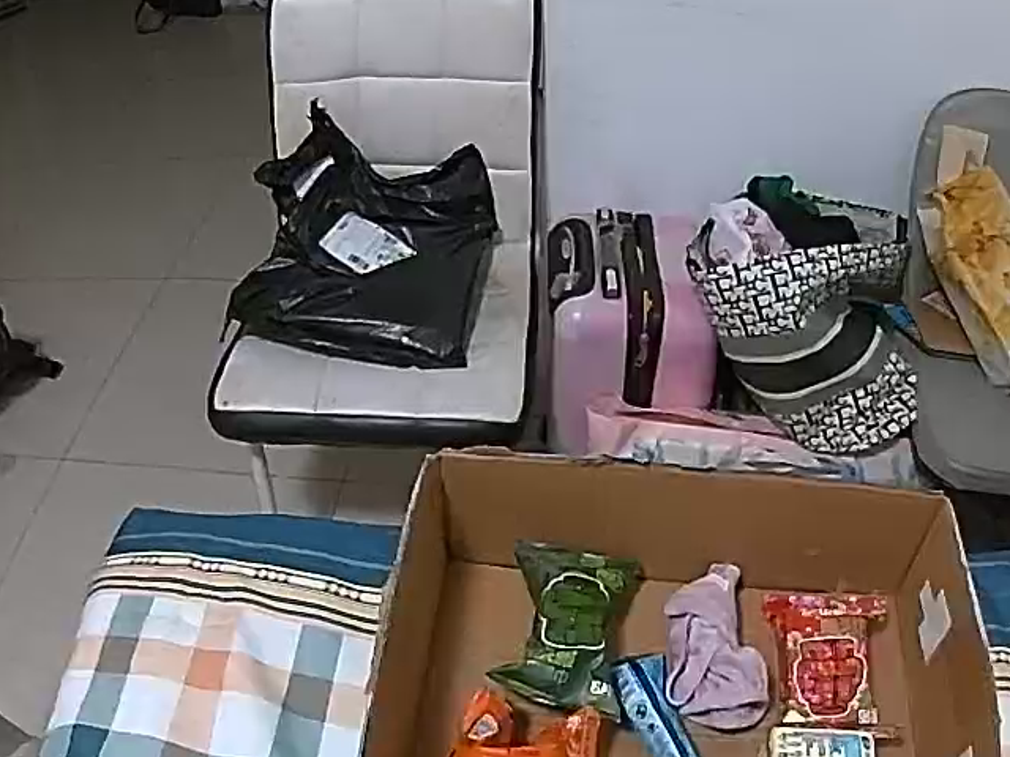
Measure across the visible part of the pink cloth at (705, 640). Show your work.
True size ≈ 9.8 cm
Edges: (688, 582), (732, 730)
Apparent size = √((732 - 688)² + (730 - 582)²) = 154 px
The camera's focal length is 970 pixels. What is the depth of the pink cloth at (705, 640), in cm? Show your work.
Distance from the camera = focal length · true size / apparent size = 970 · 9.8 / 154 = 61.7 cm
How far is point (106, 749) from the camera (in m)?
0.564
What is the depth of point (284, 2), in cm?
119.9
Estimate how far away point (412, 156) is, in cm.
134.7
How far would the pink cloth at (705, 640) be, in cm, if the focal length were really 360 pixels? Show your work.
Distance from the camera = focal length · true size / apparent size = 360 · 9.8 / 154 = 22.9 cm
